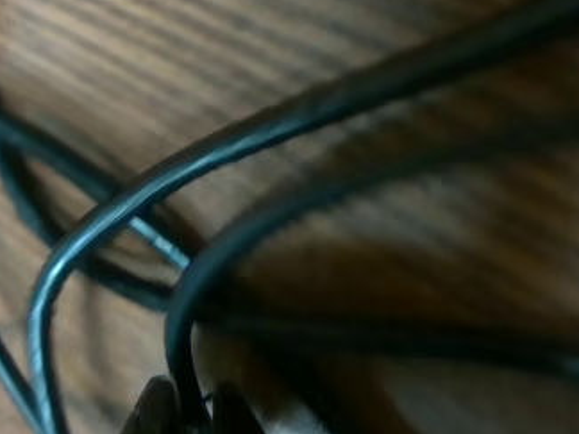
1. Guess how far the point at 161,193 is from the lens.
~90 millimeters
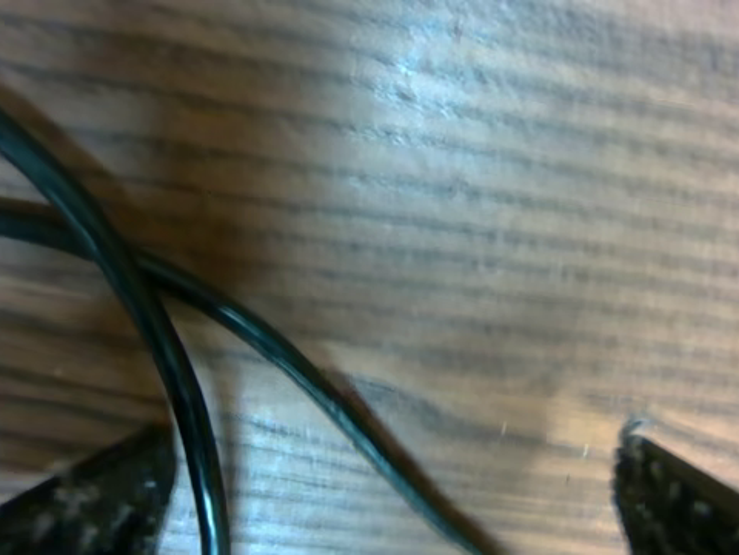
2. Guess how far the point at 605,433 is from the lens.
~118 millimeters
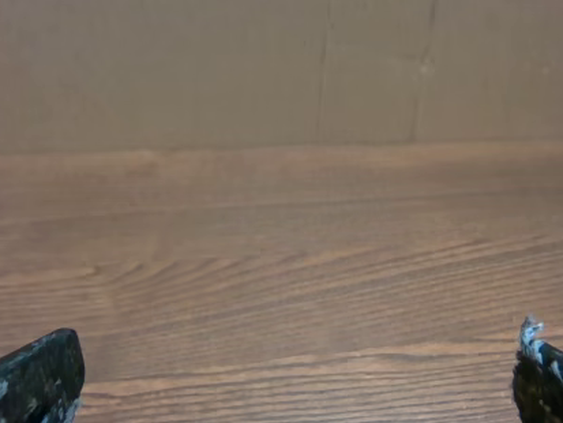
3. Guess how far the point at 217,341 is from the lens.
~321 millimeters
